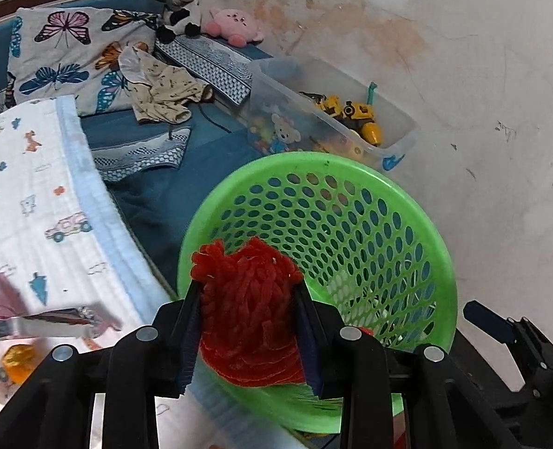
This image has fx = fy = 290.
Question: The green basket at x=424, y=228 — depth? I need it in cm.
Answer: Roughly 28.5cm.

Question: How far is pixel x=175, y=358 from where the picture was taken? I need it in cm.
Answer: Pixel x=175, y=358 sits about 6.8cm away.

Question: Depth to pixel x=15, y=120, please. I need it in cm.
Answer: I'd estimate 26.8cm.

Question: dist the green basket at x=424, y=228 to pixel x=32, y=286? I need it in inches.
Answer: That's roughly 15.2in.

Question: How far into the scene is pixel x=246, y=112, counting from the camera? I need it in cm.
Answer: Somewhere near 82.6cm.

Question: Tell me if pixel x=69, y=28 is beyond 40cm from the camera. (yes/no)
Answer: yes

